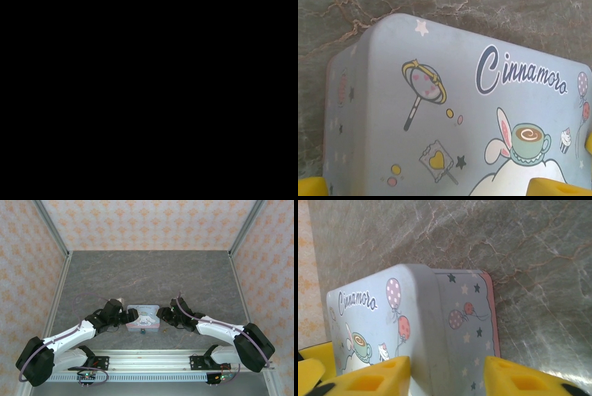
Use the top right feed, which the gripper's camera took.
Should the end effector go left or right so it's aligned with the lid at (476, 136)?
Right
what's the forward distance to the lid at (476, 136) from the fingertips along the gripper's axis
Approximately 0.7in
